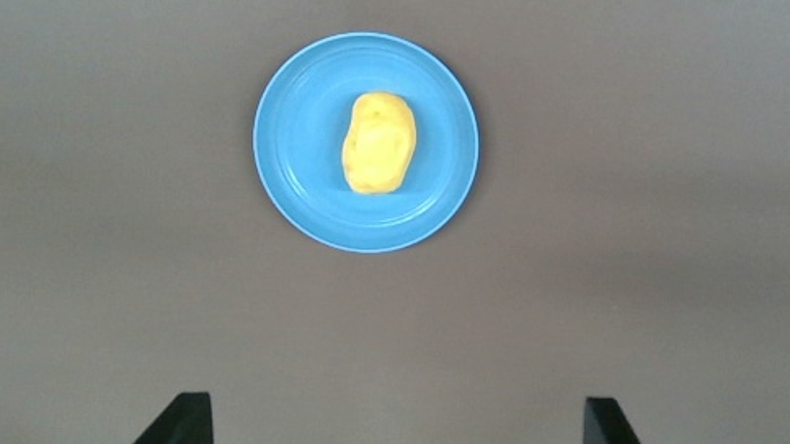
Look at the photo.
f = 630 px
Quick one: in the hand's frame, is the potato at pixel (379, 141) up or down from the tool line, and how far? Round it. Up by 5cm.
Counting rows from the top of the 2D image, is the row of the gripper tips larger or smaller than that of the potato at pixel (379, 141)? Larger.
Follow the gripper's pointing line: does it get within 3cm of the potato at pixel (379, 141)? Nope.
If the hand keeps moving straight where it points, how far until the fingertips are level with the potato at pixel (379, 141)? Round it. Roughly 38cm.
